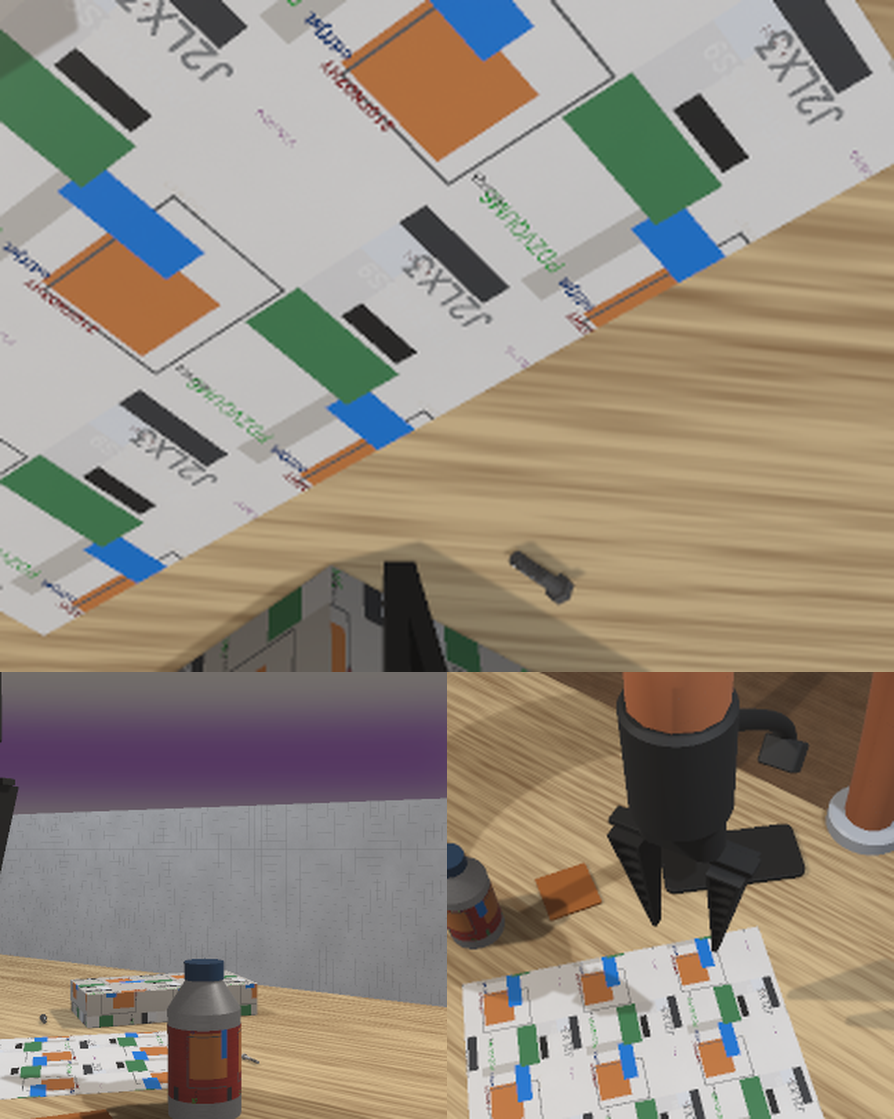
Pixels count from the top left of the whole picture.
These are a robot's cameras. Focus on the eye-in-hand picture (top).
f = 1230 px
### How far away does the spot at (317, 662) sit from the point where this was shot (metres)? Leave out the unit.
0.354

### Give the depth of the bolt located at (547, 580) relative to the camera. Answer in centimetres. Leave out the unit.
37.6

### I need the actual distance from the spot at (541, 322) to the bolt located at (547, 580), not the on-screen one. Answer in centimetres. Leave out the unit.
10.1

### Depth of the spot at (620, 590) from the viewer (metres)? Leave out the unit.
0.392

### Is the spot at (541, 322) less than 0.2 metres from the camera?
No.

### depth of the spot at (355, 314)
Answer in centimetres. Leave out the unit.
30.3

